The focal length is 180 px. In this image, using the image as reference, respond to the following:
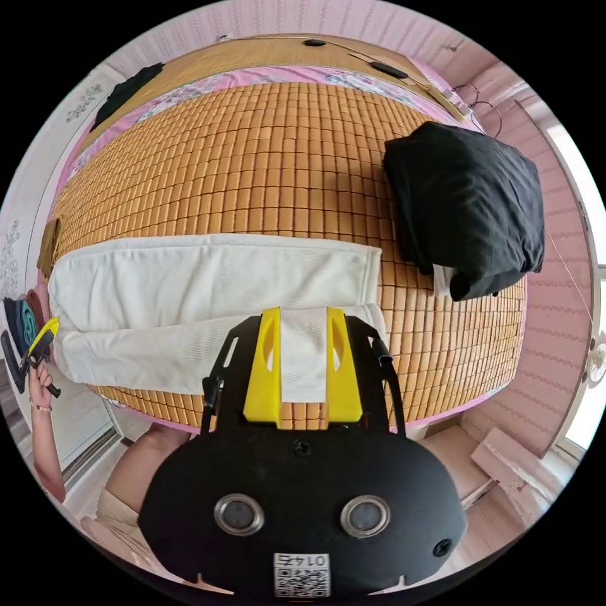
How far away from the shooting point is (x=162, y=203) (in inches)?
9.38

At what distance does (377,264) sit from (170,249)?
0.348m

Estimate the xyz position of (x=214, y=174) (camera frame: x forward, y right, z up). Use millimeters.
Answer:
(240, -165, 247)

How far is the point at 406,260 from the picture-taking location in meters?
0.261

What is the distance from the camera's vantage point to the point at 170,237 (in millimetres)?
239

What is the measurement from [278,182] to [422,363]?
0.424 metres

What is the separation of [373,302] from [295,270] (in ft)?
0.435

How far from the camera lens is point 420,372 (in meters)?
0.294

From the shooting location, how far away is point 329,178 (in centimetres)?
25.4

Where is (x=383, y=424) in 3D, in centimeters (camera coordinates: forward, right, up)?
(5.3, 2.9, -4.2)

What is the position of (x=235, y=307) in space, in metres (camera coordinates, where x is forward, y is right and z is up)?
(0.256, -0.105, 0.004)

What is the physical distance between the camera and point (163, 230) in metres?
0.244

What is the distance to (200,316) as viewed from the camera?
0.830ft

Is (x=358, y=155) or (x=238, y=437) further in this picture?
(x=358, y=155)

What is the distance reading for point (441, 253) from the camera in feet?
0.634

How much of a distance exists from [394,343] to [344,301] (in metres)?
0.122

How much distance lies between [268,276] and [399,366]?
0.917 feet

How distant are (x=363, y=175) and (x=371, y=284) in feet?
0.667

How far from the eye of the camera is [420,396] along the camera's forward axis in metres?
0.299

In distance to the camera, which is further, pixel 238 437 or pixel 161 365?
pixel 161 365
